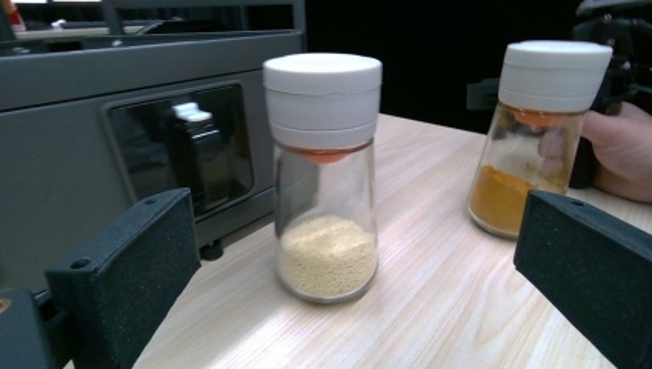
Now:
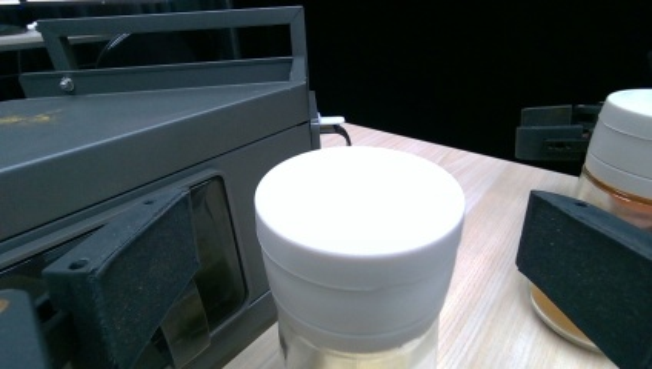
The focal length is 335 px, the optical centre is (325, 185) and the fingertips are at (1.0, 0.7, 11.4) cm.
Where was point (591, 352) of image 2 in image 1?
[505, 241]
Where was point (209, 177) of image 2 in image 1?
[231, 84]
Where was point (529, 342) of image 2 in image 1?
[463, 234]
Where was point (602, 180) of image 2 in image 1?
[507, 103]
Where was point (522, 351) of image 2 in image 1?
[456, 238]
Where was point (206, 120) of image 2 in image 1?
[226, 46]
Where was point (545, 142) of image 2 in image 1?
[486, 93]
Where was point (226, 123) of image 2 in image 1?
[242, 47]
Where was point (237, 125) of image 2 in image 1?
[249, 50]
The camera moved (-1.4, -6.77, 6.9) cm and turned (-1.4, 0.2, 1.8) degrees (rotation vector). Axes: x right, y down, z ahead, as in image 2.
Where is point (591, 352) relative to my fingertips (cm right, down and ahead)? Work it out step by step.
In image 1: (505, 241)
Lens distortion: small
With the camera's turn undone = (505, 241) rotated by (1.4, -0.2, -1.8) degrees = (504, 227)
Parallax in y = 227 - 352 = -125 px
Pixels from centre = 227 - 185 = 42 px
Depth = (focal length * move down - pixels from centre * move ahead) / parallax = (335 * (-6.77) - 42 * 6.9) / (-125) = (-2267.95 - 289.8) / (-125) = -2557.75 / (-125) = 20.5 cm
Right of the camera ≈ 16.4 cm
Down from the camera ≈ 10.4 cm
Offset = (right, down, depth) - fingertips = (16.4, 10.4, 20.5) - (1.0, 0.7, 11.4) = (15.4, 9.7, 9.1) cm
If I closed now, would that point be between the fingertips? no
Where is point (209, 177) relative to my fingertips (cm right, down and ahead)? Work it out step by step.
In image 1: (231, 84)
Lens distortion: small
With the camera's turn undone = (231, 84) rotated by (1.4, -0.2, -1.8) degrees = (226, 78)
Parallax in y = 78 - 177 = -99 px
Pixels from centre = 78 - 185 = -107 px
Depth = (focal length * move down - pixels from centre * move ahead) / parallax = (335 * (-6.77) - (-107) * 6.9) / (-99) = (-2267.95 - (-738.3)) / (-99) = -1529.65 / (-99) = 15.5 cm
Right of the camera = (x - centre x) * depth / focal length = (209 - 325) * 15.5 / 335 = -5.4 cm
Down from the camera = (y - centre y) * depth / focal length = (177 - 185) * 15.5 / 335 = -0.4 cm
Offset = (right, down, depth) - fingertips = (-5.4, -0.4, 15.5) - (1.0, 0.7, 11.4) = (-6.4, -1.1, 4.1) cm
If I closed now, would that point be between the fingertips? no
